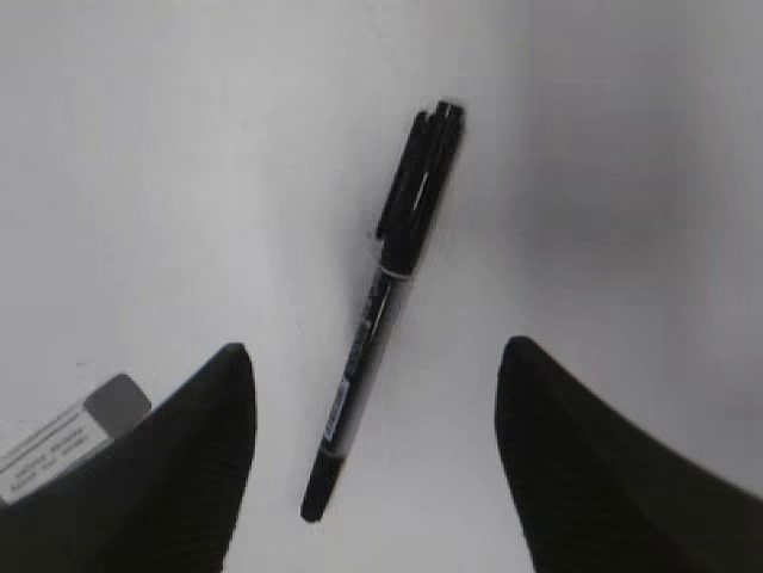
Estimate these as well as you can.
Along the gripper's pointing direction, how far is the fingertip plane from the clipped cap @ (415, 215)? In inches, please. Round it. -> 2 in
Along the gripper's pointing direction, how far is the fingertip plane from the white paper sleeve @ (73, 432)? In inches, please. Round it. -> 2 in
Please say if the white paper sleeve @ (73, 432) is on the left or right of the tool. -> Left
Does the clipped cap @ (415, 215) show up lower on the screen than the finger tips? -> No
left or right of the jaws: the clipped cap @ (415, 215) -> Right
